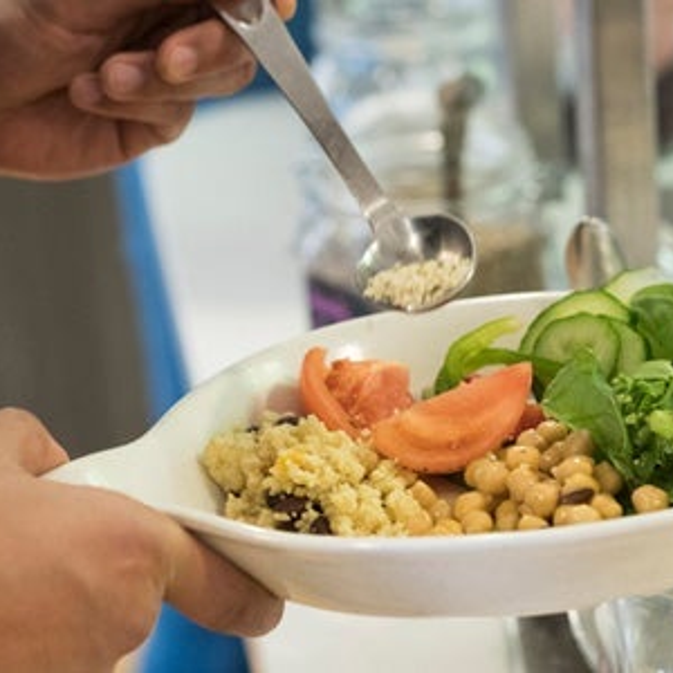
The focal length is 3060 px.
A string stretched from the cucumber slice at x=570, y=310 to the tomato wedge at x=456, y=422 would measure 2.8 inches.
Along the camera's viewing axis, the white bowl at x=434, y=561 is 42.0 inches out.
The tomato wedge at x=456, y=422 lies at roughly 45.9 inches from the camera.
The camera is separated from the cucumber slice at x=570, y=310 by 47.2 inches.
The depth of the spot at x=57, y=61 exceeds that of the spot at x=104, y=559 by 13.4 inches.
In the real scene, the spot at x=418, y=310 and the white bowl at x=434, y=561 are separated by 8.7 inches, point to point.
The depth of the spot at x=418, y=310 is 49.9 inches.
